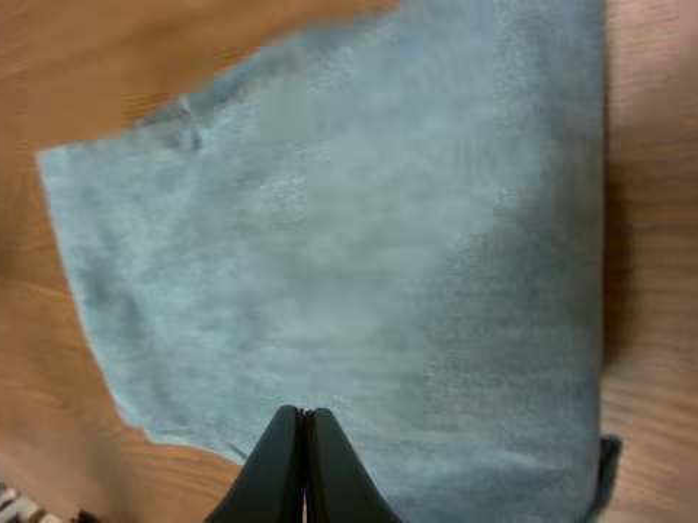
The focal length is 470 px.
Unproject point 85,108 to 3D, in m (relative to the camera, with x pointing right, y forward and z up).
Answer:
(-0.216, 0.364, 0.126)

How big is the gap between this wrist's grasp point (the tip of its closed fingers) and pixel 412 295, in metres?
0.164

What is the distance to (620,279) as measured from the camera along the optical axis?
0.757 feet

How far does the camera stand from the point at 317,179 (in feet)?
0.862

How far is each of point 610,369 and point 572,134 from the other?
11.8 cm

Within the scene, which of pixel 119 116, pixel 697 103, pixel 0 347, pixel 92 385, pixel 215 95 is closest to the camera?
pixel 697 103

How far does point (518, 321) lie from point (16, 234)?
1.686ft

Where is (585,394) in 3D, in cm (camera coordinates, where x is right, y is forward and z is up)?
(10.8, 22.7, -6.1)

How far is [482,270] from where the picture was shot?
234 mm

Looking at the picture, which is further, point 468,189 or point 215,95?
point 215,95

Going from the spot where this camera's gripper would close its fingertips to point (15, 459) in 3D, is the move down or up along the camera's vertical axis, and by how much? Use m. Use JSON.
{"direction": "down", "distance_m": 0.288}

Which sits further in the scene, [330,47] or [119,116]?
[119,116]

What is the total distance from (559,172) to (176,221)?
8.92 inches

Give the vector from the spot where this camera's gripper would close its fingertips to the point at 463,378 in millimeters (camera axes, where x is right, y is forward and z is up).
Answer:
(67, 153, -25)

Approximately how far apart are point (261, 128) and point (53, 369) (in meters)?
0.463

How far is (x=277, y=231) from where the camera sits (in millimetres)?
281

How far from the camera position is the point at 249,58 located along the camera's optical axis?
0.273m

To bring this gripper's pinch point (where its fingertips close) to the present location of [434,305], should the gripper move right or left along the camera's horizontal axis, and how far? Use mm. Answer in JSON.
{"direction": "right", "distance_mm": 53}

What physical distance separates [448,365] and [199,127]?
0.660ft

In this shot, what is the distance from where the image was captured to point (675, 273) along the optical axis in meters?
0.220

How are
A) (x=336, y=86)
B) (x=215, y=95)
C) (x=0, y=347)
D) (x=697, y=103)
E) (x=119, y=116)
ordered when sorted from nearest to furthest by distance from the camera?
(x=697, y=103)
(x=336, y=86)
(x=215, y=95)
(x=119, y=116)
(x=0, y=347)

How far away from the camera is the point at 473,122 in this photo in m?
0.222

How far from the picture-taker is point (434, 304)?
0.813 ft

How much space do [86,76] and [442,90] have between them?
28.9cm

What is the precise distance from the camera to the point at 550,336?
0.228 m

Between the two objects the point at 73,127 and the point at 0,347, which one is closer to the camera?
the point at 73,127

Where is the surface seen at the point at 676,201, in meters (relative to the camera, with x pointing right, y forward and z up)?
(0.137, 0.211, 0.025)
